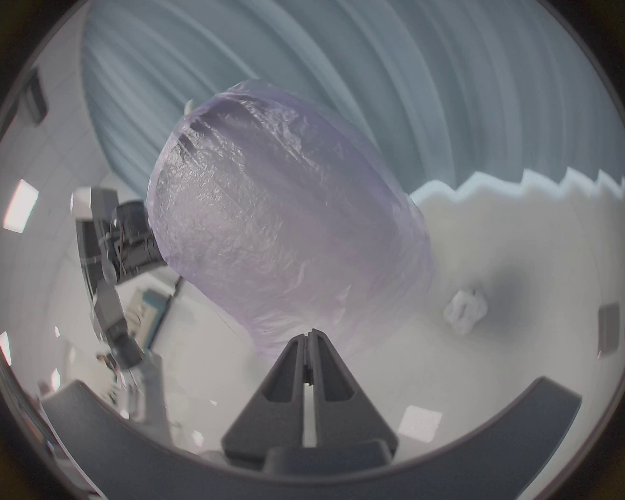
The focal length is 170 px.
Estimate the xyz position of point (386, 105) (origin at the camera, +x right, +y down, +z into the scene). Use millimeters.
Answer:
(218, -418, 370)

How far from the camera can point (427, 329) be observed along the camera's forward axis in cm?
32.8

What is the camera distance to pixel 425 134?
40.5cm

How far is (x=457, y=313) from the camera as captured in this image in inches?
10.17

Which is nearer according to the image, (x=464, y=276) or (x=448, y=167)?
(x=464, y=276)

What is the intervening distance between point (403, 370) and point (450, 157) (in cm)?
59.6

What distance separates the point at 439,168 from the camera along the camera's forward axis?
456 millimetres

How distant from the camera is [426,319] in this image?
345mm

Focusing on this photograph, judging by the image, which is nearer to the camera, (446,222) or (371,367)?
(371,367)

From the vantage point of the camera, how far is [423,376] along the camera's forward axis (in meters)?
0.272

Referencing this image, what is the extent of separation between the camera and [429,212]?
510 mm

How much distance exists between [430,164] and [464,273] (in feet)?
1.266

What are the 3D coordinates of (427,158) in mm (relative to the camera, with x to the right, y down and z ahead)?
(397, -315, 465)

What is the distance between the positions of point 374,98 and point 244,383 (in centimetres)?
108.5

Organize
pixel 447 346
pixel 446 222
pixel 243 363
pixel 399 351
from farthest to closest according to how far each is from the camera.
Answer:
pixel 243 363
pixel 446 222
pixel 399 351
pixel 447 346

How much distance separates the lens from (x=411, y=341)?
13.29 inches

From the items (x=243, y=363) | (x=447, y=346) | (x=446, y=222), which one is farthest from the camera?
(x=243, y=363)

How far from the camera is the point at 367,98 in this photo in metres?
0.355

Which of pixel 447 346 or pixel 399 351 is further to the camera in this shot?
pixel 399 351

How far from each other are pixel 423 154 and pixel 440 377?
0.642 m

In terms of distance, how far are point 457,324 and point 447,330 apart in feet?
0.143

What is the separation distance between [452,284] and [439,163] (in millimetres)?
395

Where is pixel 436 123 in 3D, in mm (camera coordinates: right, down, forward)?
(350, -356, 334)
